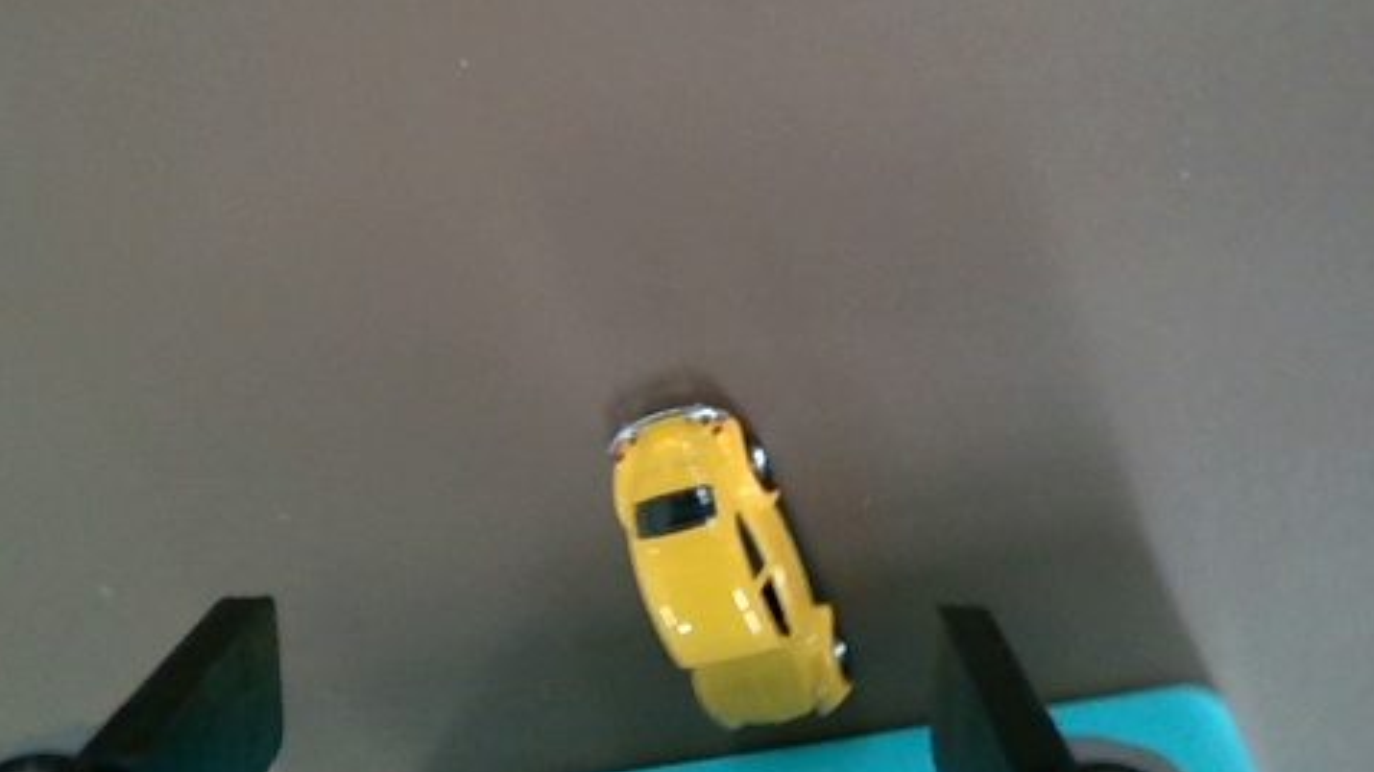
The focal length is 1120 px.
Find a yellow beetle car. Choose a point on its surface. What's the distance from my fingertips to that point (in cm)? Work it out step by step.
Where the fingertips would meet: at (616, 629), depth ≈ 16.4 cm
Yellow beetle car: at (730, 568), depth ≈ 31.8 cm
Forward = object depth − fingertip depth = 31.8 − 16.4 = 15.4 cm
Right of the fingertips ≈ 2.2 cm
Down from the fingertips ≈ 3.9 cm
Total distance = √(forward² + right² + down²) = √(15.4² + 2.2² + 3.9²) = 16.0 cm
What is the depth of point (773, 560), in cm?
32.9
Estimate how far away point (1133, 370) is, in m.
0.310
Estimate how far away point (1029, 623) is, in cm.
33.8
